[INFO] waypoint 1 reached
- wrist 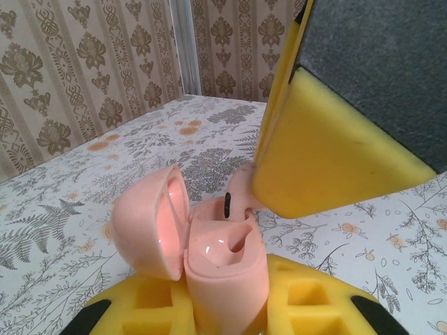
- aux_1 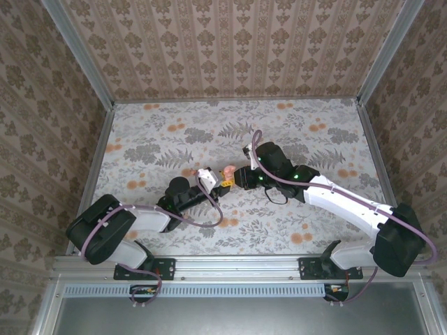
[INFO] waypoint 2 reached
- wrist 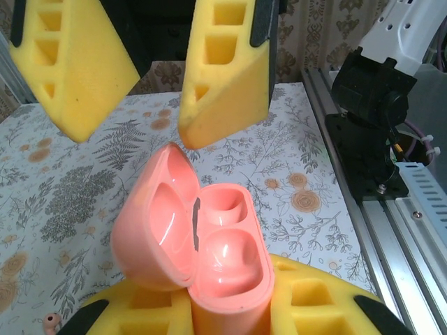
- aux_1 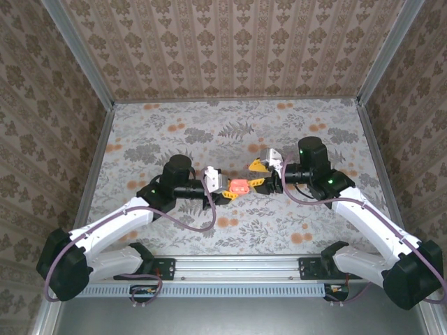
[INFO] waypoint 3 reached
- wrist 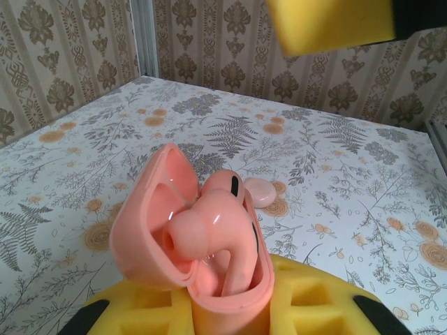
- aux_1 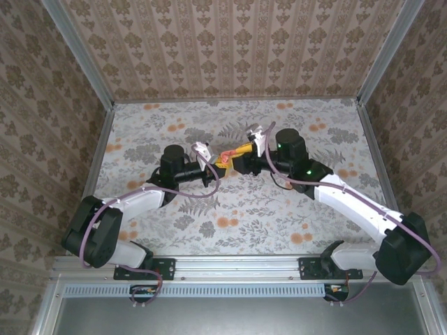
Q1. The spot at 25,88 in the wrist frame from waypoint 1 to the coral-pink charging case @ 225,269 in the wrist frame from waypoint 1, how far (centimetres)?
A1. 57.7 cm.

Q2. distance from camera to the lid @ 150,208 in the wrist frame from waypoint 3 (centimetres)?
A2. 6.4 cm.

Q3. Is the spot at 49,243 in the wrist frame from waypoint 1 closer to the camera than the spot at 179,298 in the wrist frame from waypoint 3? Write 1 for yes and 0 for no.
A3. 0

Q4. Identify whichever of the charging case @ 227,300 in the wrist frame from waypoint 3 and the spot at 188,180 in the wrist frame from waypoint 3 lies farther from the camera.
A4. The spot at 188,180 in the wrist frame from waypoint 3.

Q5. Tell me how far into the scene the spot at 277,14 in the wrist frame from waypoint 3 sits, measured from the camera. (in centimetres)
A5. 6.1 cm.

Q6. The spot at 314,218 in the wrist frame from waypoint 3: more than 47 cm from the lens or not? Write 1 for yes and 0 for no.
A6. 0

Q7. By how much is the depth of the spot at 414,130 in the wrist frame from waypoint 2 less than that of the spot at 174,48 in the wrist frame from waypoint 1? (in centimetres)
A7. 33.7 cm.

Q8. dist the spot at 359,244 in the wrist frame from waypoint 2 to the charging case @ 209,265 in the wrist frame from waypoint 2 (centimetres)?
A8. 31.1 cm.

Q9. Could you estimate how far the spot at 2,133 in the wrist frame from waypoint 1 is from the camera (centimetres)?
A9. 46.6 cm.

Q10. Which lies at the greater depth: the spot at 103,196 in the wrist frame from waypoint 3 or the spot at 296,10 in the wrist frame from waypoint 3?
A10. The spot at 103,196 in the wrist frame from waypoint 3.

